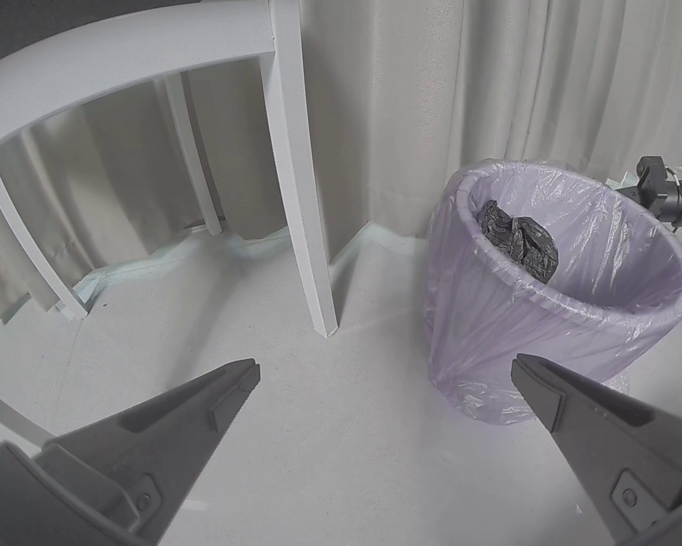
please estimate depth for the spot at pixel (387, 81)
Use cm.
36 centimeters
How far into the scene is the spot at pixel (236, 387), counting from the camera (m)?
0.09 meters
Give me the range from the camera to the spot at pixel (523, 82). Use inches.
13 inches
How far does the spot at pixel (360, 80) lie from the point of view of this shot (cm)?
36 centimeters
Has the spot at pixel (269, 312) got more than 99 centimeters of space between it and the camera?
Nope
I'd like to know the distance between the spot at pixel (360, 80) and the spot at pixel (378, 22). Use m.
0.10 meters
